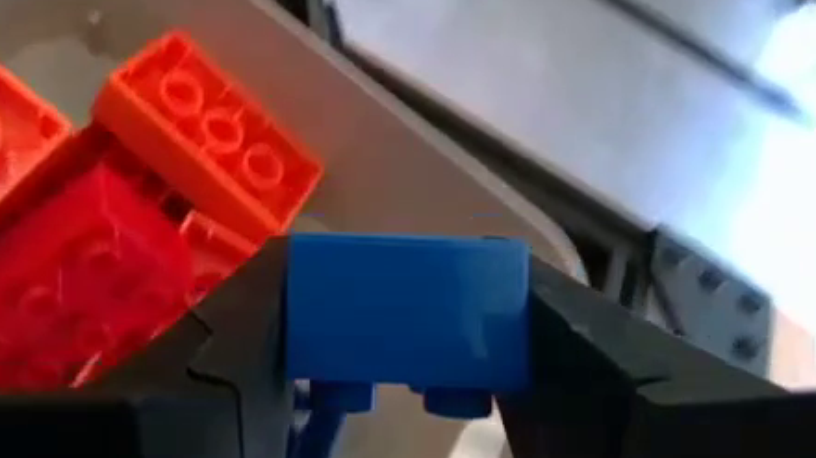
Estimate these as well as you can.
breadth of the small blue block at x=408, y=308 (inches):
0.7
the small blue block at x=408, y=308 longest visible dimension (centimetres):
3.2
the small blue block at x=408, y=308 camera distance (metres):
0.078
